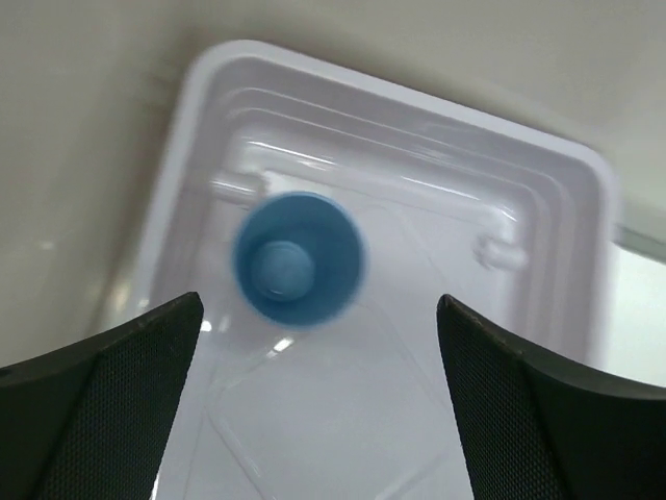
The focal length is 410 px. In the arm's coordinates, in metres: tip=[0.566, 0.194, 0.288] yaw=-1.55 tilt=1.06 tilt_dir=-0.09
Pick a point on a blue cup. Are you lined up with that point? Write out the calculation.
Blue cup: at (299, 257)
Spot straight below the gripper: (277, 311)
Gap right in the image ≈ 0.022 m
Gap up in the image ≈ 0.055 m
Image right, in the arm's axes = (cos(yaw), sin(yaw)) = (cos(-1.55), sin(-1.55)) = (0.021, -1.000)
Image up, in the arm's axes = (-sin(yaw), cos(yaw)) = (1.000, 0.021)
Move = gap right * image right + gap up * image up = 0.022 * (0.021, -1.000) + 0.055 * (1.000, 0.021) = (0.055, -0.021) m
Goal = tip + move = (0.566, 0.194) + (0.055, -0.021) = (0.621, 0.173) m
Length of the move = sqrt(0.055^2 + (-0.021)^2) = 0.059 m
Lined up (within 0.02 m)? 0.059 >= 0.02, so no
